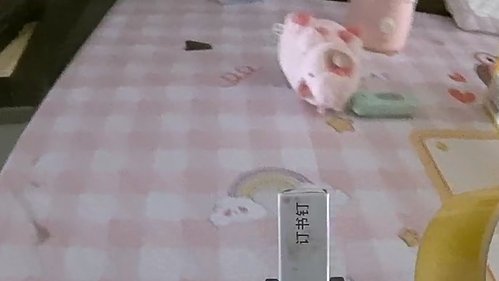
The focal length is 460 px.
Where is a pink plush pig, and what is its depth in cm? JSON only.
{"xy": [318, 52], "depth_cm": 39.9}
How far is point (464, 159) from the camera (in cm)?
40.9
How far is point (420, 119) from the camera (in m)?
0.45
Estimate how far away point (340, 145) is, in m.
0.40
